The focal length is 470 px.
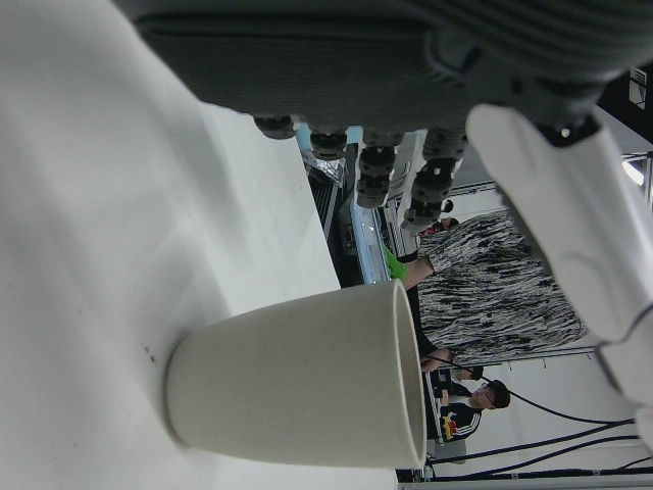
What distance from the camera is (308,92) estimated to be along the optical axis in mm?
88

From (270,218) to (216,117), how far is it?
94mm

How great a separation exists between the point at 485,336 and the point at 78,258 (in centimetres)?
147.3

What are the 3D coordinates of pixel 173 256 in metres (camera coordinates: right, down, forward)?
(-0.076, 0.007, 0.231)

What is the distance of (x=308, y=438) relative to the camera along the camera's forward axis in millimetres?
176

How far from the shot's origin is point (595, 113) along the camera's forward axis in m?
0.07

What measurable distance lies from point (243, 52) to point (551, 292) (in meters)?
1.49

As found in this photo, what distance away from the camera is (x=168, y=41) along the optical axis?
3.31 inches

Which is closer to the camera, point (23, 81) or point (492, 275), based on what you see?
point (23, 81)

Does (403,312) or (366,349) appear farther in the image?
(403,312)

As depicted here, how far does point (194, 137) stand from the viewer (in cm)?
26.8

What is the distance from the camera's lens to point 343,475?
0.45m

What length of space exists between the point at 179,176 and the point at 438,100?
0.19m

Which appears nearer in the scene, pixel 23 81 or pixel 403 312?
pixel 23 81

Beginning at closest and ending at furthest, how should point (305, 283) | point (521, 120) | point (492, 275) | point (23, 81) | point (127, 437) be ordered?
1. point (521, 120)
2. point (23, 81)
3. point (127, 437)
4. point (305, 283)
5. point (492, 275)

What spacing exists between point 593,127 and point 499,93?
0.052ft

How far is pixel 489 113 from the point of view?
0.262ft

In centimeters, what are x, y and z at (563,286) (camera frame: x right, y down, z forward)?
(4.5, 0.8, 9.1)

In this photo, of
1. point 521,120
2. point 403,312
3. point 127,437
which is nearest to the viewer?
point 521,120

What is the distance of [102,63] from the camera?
199 mm

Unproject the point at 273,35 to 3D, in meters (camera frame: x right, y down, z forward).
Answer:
(-0.009, -0.035, 0.078)

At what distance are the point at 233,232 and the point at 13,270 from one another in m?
0.16

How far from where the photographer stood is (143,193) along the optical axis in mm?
214
